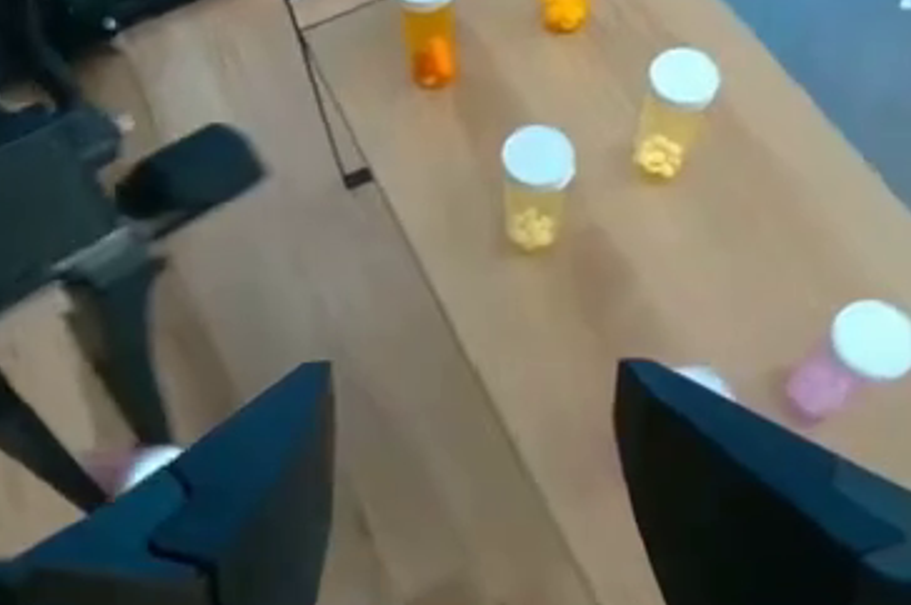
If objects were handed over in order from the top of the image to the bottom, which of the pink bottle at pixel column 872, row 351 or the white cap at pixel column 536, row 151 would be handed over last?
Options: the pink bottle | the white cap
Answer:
the pink bottle
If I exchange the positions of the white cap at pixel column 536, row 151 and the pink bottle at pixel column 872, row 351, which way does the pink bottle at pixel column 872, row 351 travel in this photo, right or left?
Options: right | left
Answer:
left
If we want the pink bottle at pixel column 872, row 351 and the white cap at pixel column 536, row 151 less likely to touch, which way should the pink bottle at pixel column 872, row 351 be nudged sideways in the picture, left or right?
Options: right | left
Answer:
right
